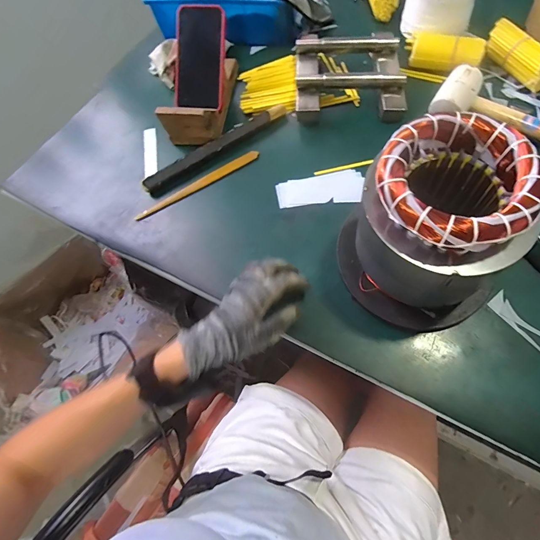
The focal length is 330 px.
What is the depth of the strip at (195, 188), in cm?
52.2
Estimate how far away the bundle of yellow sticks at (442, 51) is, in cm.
56.3
